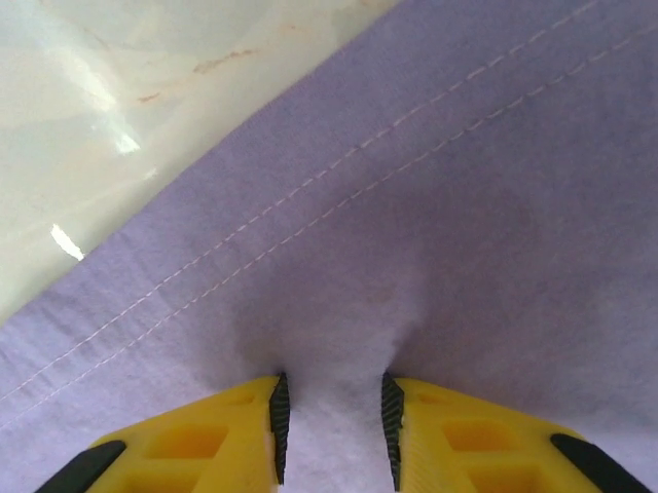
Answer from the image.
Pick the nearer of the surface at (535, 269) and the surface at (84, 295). surface at (535, 269)
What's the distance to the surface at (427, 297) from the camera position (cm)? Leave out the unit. 8.0
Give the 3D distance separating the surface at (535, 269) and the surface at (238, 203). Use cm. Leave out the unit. 5.8
